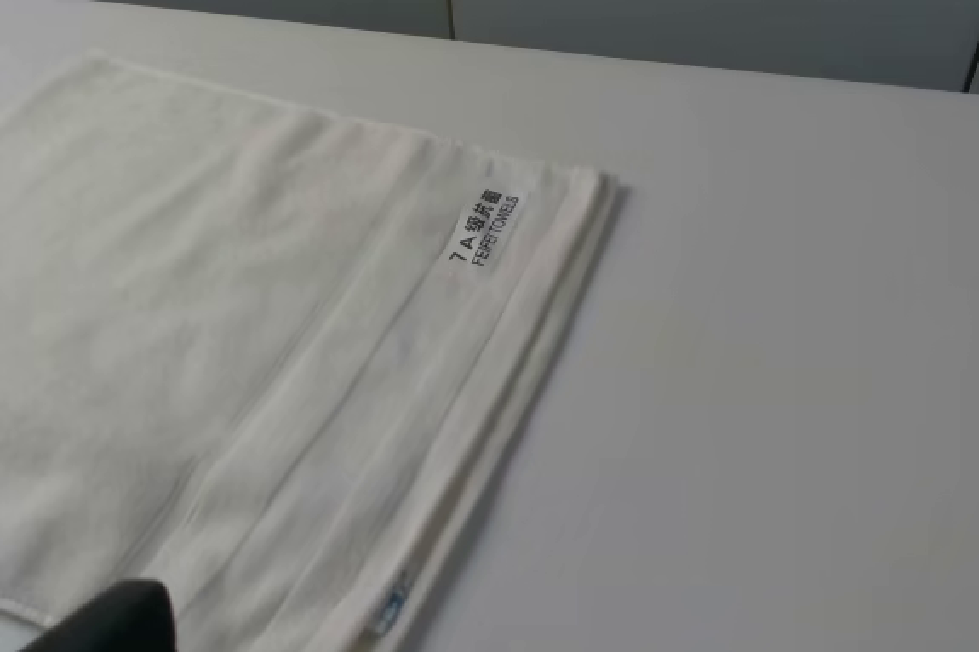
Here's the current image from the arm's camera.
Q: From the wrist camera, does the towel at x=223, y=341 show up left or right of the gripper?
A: Going by the photo, left.
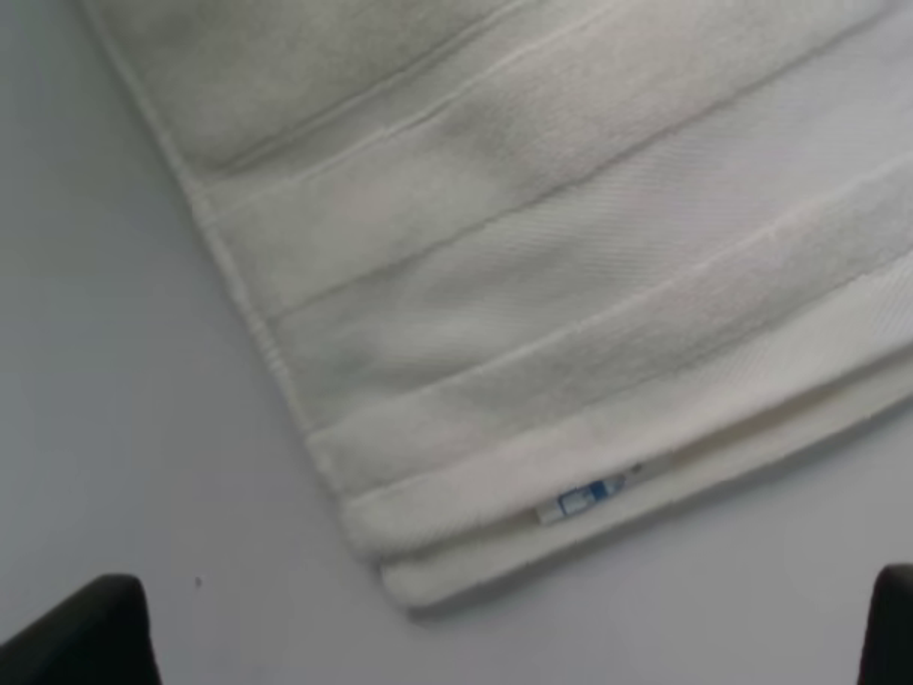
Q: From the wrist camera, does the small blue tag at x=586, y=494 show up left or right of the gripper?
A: Going by the photo, right.
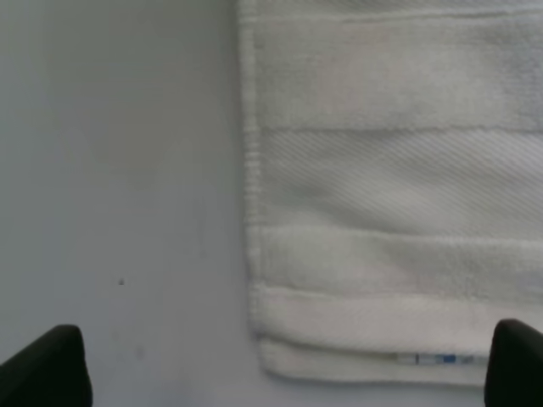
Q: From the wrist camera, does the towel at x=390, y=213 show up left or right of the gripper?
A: Going by the photo, right.
